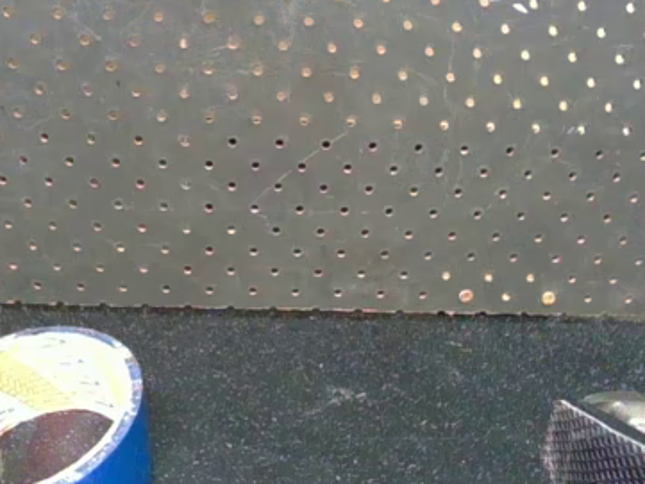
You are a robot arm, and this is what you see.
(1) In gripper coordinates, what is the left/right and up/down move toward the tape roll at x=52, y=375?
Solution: left: 10.7 centimeters / down: 11.6 centimeters
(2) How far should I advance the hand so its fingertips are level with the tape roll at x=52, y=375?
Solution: 13.5 centimeters
